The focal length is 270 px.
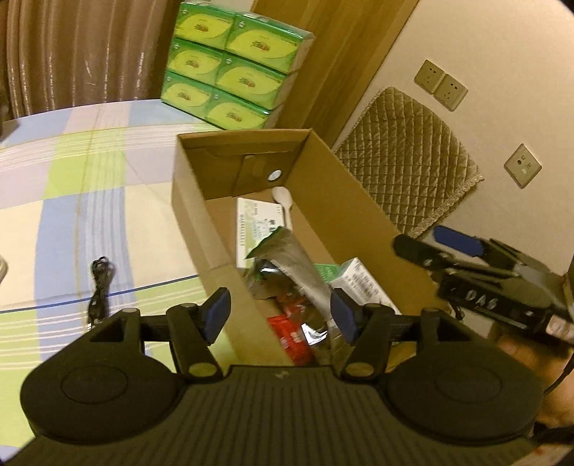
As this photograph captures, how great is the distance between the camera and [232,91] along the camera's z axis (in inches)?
18.59

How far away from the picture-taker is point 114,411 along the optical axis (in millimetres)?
39

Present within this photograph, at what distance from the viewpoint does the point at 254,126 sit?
509 mm

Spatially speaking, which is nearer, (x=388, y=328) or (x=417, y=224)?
(x=388, y=328)

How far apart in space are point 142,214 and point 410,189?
0.680 meters

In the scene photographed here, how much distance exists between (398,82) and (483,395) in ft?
3.007

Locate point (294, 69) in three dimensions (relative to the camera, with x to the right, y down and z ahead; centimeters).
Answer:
(2.2, -30.7, 44.8)

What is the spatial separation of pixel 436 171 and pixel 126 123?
2.502 feet

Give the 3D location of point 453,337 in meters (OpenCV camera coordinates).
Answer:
(0.060, 0.038, 0.075)

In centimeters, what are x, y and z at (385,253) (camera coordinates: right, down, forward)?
(13.7, 3.2, 34.1)

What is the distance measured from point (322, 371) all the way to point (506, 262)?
21.6cm

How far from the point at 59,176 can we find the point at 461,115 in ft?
3.096

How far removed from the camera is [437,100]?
0.631 m

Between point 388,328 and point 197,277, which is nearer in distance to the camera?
point 388,328

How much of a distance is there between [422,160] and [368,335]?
0.729 m

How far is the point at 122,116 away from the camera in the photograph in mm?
460

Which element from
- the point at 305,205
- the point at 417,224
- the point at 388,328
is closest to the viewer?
the point at 388,328

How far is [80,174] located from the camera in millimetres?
344

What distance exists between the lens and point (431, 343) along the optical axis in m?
0.068

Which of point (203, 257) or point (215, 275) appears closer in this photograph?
point (215, 275)

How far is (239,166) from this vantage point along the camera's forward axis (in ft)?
1.258

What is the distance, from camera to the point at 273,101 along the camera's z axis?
467 millimetres

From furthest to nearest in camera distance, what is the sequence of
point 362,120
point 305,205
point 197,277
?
point 362,120
point 305,205
point 197,277
